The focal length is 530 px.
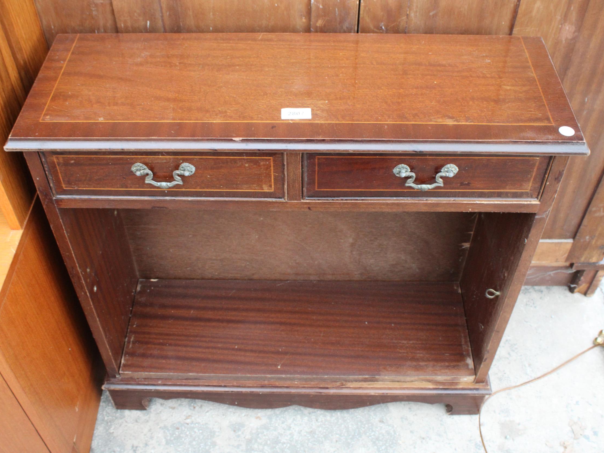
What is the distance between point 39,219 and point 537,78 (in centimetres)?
124

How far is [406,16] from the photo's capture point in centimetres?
136

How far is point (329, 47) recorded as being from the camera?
1300 millimetres

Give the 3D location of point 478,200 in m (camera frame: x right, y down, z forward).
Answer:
(0.38, -0.06, 1.15)

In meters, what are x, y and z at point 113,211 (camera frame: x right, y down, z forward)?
(-0.57, -0.04, 1.59)

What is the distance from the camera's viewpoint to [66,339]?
1485mm

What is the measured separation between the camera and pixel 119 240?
1642mm

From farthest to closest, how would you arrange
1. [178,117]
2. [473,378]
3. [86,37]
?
[473,378] → [86,37] → [178,117]

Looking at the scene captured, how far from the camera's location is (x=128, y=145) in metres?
1.05

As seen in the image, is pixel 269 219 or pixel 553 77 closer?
pixel 553 77

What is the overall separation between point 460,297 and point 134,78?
48.4 inches

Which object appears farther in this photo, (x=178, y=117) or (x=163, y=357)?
(x=163, y=357)

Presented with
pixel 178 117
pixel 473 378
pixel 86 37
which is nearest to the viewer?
pixel 178 117

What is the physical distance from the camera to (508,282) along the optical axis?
4.51 feet

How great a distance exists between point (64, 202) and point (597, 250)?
175cm

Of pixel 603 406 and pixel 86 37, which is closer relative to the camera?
pixel 86 37

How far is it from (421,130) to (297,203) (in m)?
0.30

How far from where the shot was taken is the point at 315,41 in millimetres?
1320

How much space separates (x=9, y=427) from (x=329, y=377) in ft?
2.84

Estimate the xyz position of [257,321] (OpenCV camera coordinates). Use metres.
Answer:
(-0.15, 0.31, 1.74)

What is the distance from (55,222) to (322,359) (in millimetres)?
866

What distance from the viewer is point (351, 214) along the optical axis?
1.67 meters

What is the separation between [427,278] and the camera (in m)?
1.85
